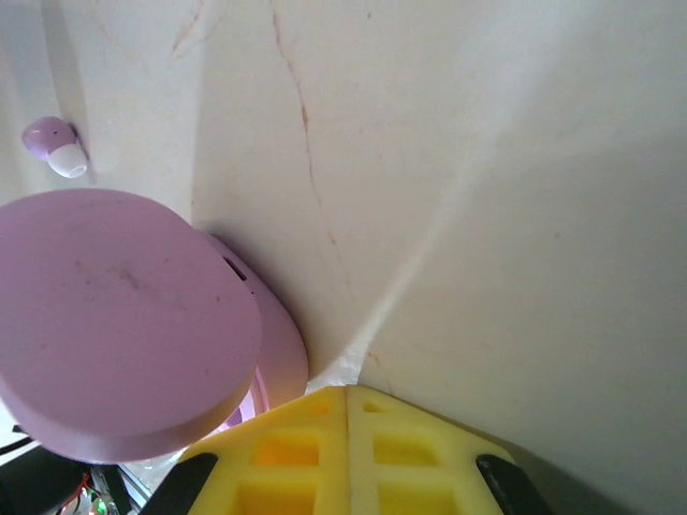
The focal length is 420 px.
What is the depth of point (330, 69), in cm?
6.9
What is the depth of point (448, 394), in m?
0.074
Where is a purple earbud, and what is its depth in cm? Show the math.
Position in the image: (48, 138)
Endpoints: (46, 161), (71, 128)
Size in the image = √((71 − 46)² + (161 − 128)²) = 41 px
Actual size ≈ 1.5 cm
Depth = focal length × actual size ÷ size in the image = 420 × 1.5 ÷ 41 = 15.4 cm
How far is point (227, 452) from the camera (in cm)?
6.4
